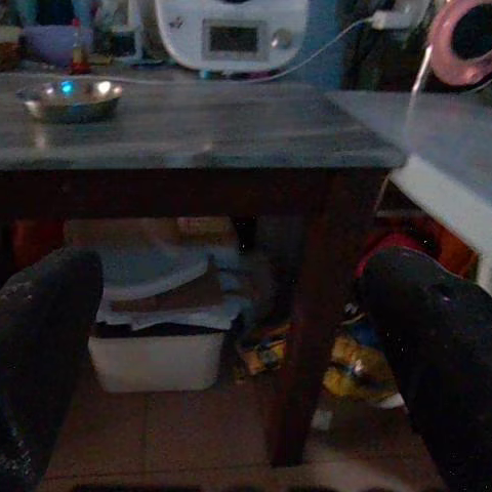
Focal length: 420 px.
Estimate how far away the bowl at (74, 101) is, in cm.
50.8
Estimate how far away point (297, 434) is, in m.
0.793
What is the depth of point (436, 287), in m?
0.075
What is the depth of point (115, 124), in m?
0.528
